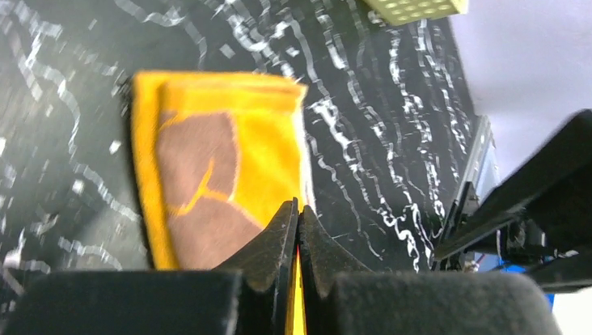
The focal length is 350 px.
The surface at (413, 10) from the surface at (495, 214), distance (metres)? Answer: around 0.266 m
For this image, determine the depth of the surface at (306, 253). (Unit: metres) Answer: around 0.091 m
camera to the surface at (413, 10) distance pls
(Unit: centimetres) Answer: around 38.2 cm
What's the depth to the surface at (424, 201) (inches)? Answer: around 19.5 in
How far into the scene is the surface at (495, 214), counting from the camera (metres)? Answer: around 0.210 m
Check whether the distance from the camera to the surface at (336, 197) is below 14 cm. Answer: no
